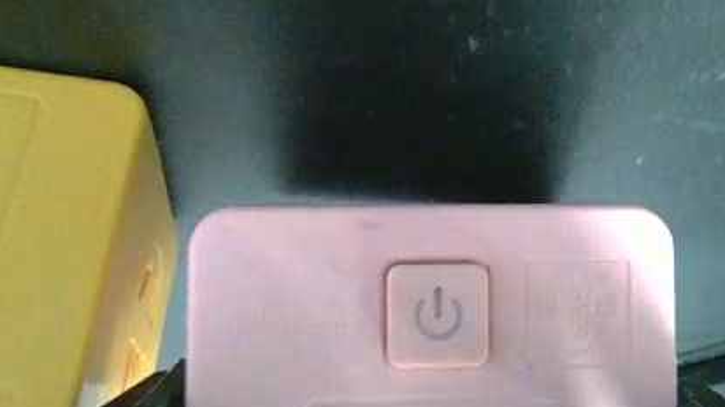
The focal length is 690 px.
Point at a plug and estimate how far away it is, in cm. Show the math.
Pixel: (432, 390)
Opposite edges: (186, 397), (674, 397)
Size in the image = 674 - 186 = 488 px
Actual size: about 6.2 cm
Distance from the camera = focal length * actual size / size in the image = 690 * 6.2 / 488 = 8.8 cm
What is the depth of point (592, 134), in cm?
12.2
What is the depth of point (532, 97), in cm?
11.2
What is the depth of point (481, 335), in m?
0.088
